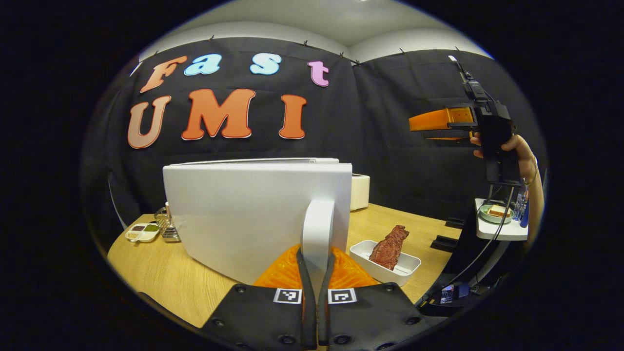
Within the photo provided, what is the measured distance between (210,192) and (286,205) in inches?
3.77

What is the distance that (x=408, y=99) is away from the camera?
0.904 m

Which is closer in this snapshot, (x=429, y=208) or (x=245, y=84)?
(x=245, y=84)

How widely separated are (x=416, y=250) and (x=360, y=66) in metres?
1.568

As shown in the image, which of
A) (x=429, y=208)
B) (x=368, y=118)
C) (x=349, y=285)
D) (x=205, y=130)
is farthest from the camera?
(x=368, y=118)

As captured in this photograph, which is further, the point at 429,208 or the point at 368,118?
the point at 368,118

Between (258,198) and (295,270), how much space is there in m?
0.084

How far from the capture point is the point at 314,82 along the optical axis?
931 mm

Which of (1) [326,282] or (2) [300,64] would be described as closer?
(1) [326,282]

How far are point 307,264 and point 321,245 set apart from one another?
2.5 centimetres

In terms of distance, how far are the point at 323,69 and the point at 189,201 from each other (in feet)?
4.273

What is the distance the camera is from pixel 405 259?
0.246 meters

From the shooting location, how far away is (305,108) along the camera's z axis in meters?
0.930

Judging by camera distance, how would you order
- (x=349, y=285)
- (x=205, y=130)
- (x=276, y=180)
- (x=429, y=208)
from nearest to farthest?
(x=349, y=285) → (x=276, y=180) → (x=205, y=130) → (x=429, y=208)

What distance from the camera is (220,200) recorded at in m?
0.154

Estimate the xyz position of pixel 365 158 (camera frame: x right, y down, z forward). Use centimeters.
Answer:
(41.4, -17.8, 112.5)

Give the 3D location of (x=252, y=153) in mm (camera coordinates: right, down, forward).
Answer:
(-322, -159, 806)

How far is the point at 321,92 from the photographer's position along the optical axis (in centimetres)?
97.5

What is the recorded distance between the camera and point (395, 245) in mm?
274

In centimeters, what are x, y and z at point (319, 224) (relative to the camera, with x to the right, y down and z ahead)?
(0.6, 3.9, 11.2)

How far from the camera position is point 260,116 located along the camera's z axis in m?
0.789

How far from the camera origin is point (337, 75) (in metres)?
1.009

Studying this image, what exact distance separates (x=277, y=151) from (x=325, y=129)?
390mm
